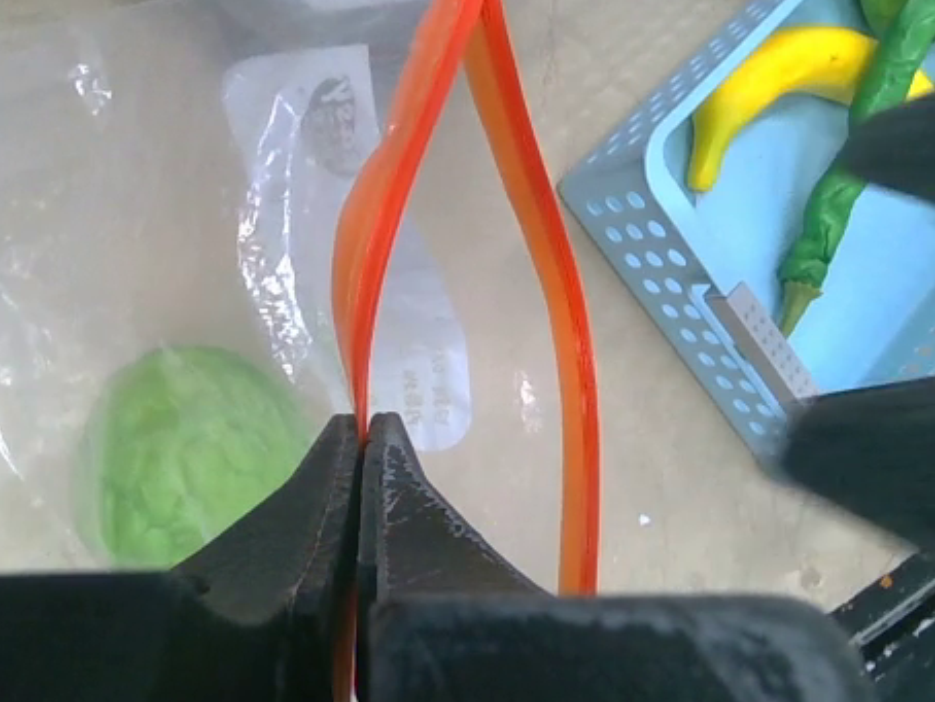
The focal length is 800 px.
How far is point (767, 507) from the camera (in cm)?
40.1
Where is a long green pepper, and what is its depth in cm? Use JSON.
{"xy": [909, 38], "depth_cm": 36.2}
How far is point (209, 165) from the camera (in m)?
0.315
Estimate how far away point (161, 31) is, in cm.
31.0
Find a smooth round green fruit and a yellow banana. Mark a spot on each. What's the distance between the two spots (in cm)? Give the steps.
Smooth round green fruit: at (196, 435), depth ≈ 22.4 cm
Yellow banana: at (818, 62), depth ≈ 37.2 cm
Gap in the image plane ≈ 29.1 cm
Depth gap = 37.2 − 22.4 = 14.8 cm
Straight-line distance = √(gap in the image plane² + depth gap²) = √(29.1² + 14.8²) = 32.6 cm
